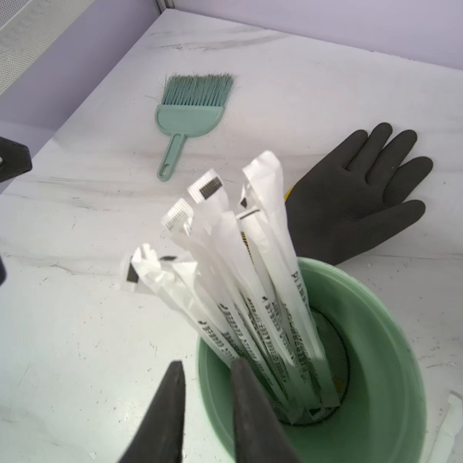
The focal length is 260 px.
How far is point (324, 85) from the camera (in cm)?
37.7
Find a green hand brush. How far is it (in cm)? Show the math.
Position in the image: (190, 110)
Edges: (162, 181), (203, 75)
Apparent span = sqrt((203 - 162)^2 + (181 - 75)^2) = 114 px
Real span: about 19.0 cm
Depth = focal length * real span / apparent span = 260 * 19.0 / 114 = 43.3 cm
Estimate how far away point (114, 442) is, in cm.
27.9
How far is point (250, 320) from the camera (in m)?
0.138
